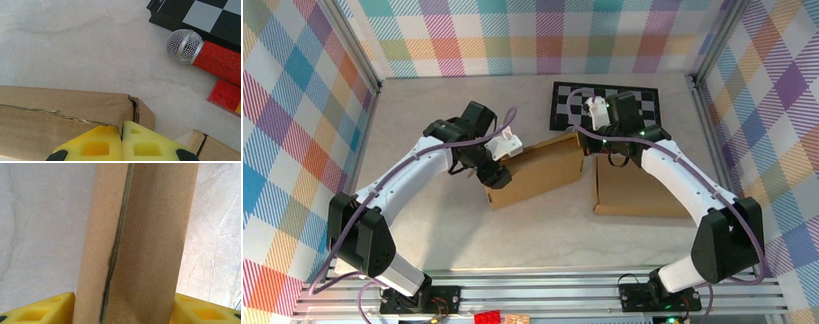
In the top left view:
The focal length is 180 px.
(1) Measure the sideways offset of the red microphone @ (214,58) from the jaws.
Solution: Close to 12.2 centimeters to the right.
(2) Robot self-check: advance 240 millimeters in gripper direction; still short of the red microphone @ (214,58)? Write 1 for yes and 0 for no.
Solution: 0
